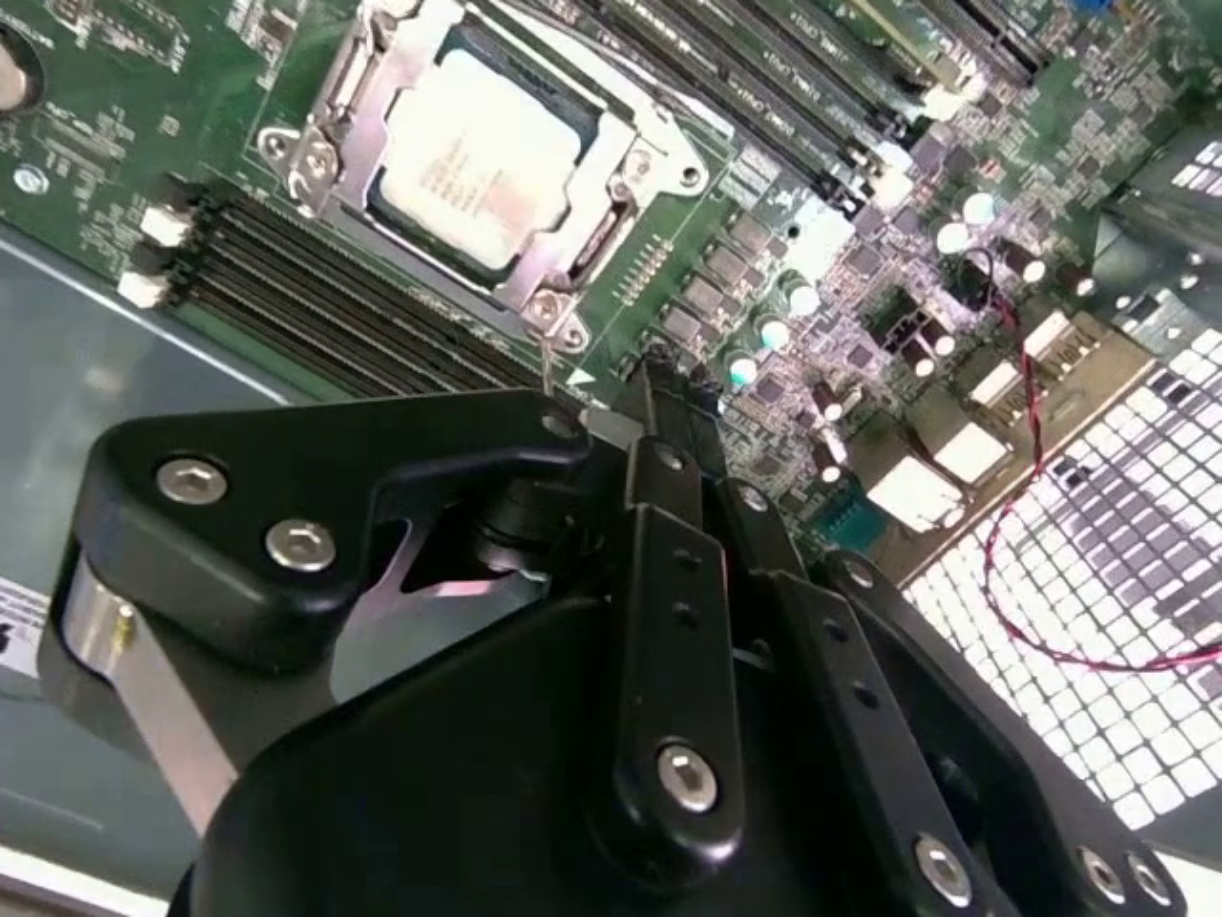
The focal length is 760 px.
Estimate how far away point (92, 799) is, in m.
0.12
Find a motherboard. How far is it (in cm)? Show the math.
Location: (384, 195)
Endpoints: (100, 276), (1091, 276)
Apparent span = 1091 - 100 = 991 px
True span ~ 27.7 cm
Distance from the camera = focal length * true span / apparent span = 760 * 27.7 / 991 = 21.2 cm
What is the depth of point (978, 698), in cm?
9.8
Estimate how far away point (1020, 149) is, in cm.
19.4
